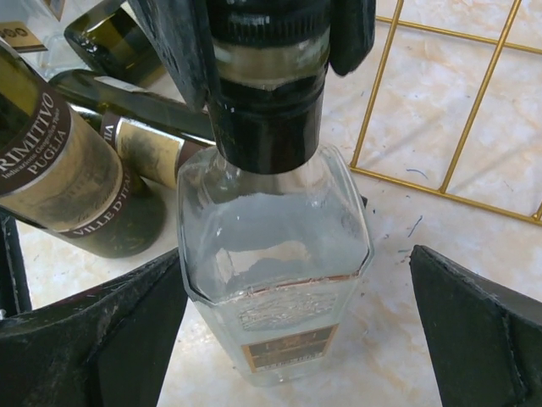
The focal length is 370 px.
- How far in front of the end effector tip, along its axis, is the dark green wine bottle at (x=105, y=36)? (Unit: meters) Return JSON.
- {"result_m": 0.263}
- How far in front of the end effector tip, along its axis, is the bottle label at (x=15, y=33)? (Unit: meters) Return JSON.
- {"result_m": 0.269}
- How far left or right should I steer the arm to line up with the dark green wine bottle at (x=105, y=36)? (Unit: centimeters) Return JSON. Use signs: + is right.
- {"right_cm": -19.0}
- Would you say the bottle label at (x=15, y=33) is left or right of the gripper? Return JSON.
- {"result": "left"}
